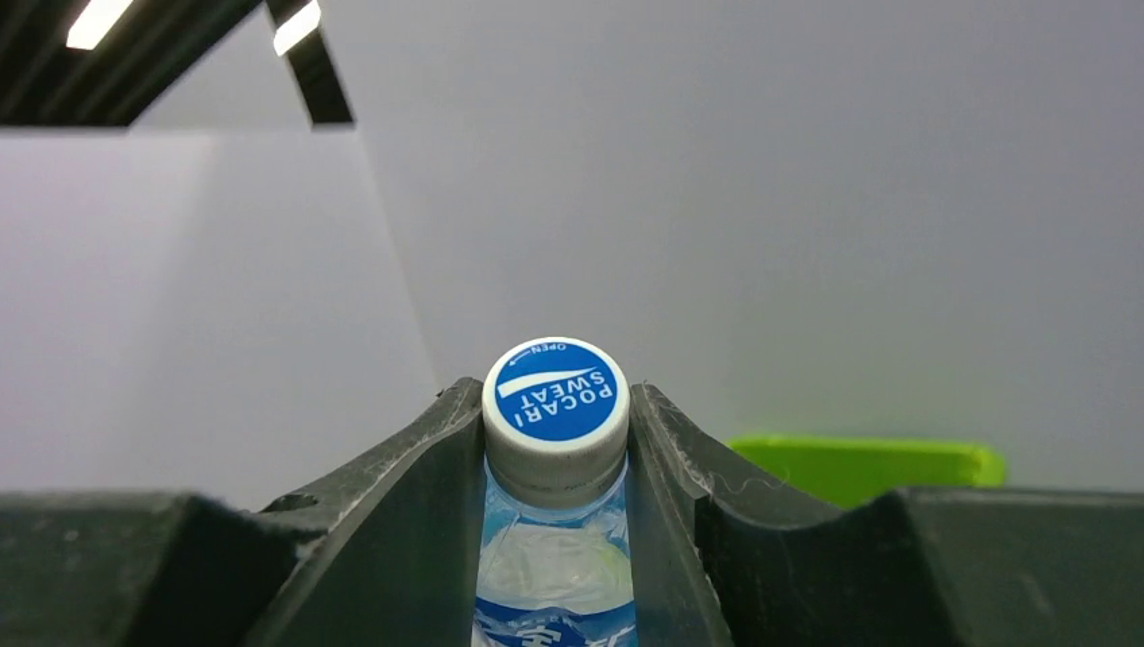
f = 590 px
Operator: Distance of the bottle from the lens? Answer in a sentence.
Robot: In camera coordinates, the bottle has a depth of 13.2 cm.
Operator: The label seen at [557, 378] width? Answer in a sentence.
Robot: Measured across, the label seen at [557, 378] comes to 2.3 cm.
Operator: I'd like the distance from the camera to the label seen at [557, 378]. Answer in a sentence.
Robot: The depth of the label seen at [557, 378] is 11.4 cm.
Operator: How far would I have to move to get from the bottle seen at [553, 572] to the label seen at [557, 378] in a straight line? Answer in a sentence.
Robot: The real-world distance between the bottle seen at [553, 572] and the label seen at [557, 378] is approximately 4.9 cm.
